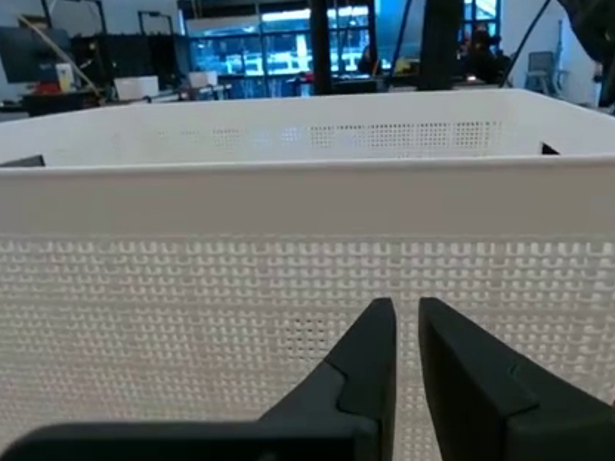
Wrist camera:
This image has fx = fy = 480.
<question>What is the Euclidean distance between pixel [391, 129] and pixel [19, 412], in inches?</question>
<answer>Roughly 12.2 inches in a straight line.</answer>
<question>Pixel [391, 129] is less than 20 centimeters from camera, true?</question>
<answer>nope</answer>
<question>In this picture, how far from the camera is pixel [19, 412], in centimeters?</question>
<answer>Estimated at 21.0 centimeters.</answer>
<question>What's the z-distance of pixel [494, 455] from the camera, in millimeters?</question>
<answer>Around 60 millimeters.</answer>
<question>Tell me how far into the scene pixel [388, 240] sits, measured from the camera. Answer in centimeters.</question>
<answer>It's about 14.3 centimeters away.</answer>
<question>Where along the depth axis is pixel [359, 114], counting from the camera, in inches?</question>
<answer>15.5 inches from the camera.</answer>
